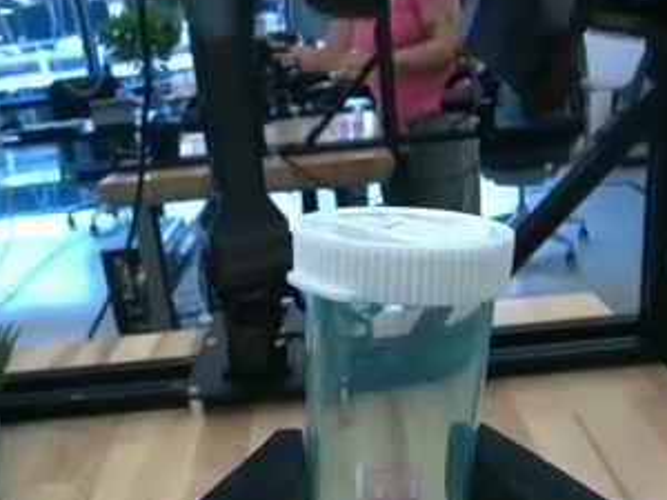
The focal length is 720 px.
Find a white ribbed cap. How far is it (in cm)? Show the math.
Position in the image: (387, 254)
Endpoints: (293, 251), (511, 261)
Apparent size = √((511 − 293)² + (261 − 251)²) = 218 px
Actual size ≈ 2.4 cm
Distance from the camera = focal length × actual size / apparent size = 720 × 2.4 / 218 = 7.9 cm
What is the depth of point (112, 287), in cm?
258.9
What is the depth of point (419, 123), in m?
2.006
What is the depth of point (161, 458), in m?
0.580
